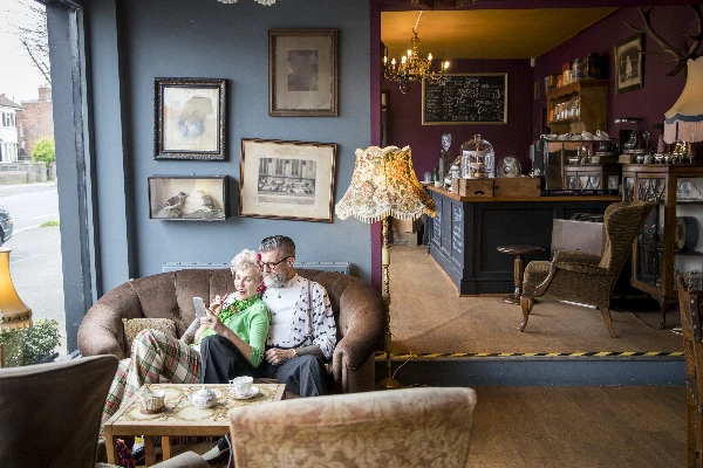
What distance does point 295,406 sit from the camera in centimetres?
168

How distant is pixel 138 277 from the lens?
4598 mm

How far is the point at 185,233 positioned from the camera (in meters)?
4.53

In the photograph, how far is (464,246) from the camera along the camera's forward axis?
6.51 metres

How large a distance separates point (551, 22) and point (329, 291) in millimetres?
5595

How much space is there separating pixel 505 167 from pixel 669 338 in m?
2.36

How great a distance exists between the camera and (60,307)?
417 centimetres

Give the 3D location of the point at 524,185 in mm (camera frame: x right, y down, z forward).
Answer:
(1581, -445, 6355)

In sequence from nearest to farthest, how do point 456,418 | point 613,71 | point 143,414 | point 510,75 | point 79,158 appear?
point 456,418 < point 143,414 < point 79,158 < point 613,71 < point 510,75

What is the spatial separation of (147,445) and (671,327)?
417 cm

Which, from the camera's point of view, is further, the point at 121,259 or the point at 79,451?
the point at 121,259

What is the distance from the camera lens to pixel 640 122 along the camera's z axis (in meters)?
6.79

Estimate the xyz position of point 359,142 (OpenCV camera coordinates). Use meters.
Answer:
(0.05, -0.58, 4.41)

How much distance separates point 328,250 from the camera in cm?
450

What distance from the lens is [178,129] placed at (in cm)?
441

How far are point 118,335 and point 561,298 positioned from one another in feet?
10.7

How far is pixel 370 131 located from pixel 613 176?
10.2 ft

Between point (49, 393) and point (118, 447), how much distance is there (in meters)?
1.30

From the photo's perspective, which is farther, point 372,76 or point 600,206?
point 600,206

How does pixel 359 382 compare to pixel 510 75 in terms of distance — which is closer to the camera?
pixel 359 382

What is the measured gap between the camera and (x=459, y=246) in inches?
267

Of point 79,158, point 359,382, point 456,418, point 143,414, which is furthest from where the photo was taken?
point 79,158

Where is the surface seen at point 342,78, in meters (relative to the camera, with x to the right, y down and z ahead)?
(-0.06, -0.97, 4.36)
